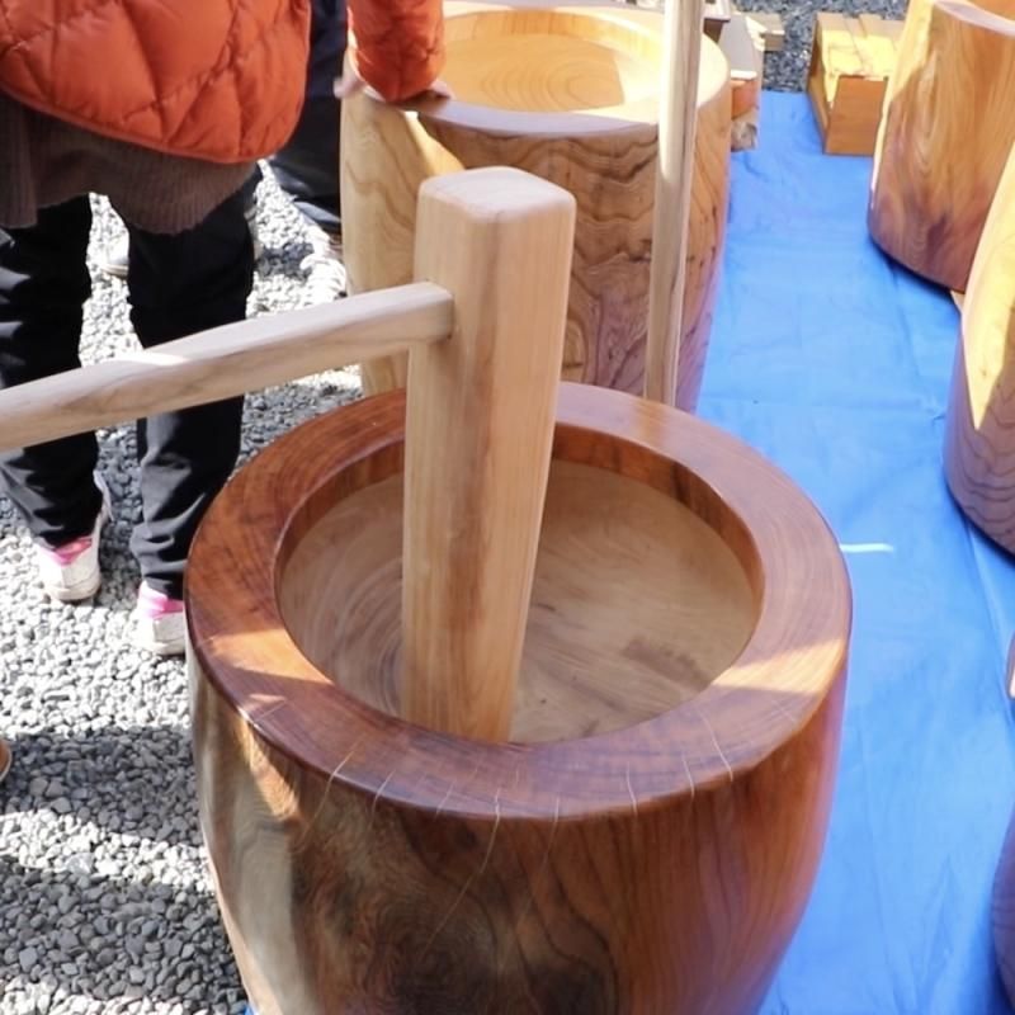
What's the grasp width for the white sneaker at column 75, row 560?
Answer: 0.10 m.
